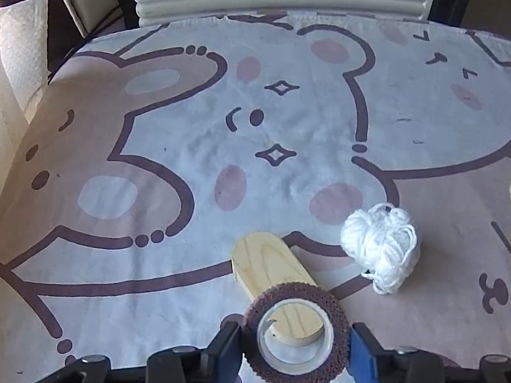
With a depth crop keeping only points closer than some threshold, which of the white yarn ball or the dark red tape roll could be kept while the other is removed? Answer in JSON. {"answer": "the dark red tape roll"}
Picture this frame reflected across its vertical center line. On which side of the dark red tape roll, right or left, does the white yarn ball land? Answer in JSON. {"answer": "left"}
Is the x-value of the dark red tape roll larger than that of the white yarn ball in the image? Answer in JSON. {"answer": "no"}
